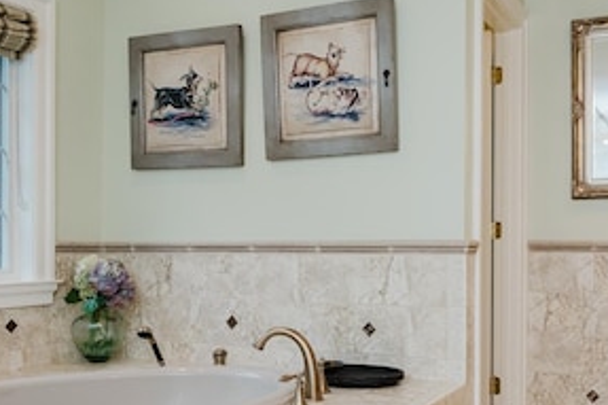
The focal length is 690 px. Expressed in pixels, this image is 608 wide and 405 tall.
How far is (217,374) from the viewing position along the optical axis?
275 centimetres

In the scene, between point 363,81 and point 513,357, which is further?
point 513,357

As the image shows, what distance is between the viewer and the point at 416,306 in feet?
8.65

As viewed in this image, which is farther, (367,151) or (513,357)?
(513,357)

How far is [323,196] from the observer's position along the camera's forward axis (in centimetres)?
287

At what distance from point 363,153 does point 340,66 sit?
36 cm

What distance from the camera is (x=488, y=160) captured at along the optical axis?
3314 mm

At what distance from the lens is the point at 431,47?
2646 millimetres

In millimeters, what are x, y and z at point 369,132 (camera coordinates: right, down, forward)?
(268, -274, 2743)

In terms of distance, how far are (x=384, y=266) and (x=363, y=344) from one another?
0.32 meters

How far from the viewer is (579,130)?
3.21m

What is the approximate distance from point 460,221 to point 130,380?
142 centimetres

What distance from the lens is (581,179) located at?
320cm

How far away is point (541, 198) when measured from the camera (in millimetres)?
3316

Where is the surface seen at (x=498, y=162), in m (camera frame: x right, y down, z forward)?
(0.98, -0.20, 3.38)

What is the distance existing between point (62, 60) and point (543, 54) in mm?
2220

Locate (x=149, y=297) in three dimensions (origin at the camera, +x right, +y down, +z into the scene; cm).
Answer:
(-68, 43, 326)

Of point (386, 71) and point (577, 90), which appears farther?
point (577, 90)

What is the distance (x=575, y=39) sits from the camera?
3257 mm

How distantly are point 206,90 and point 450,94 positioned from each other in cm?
112

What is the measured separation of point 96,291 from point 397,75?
1.55 meters
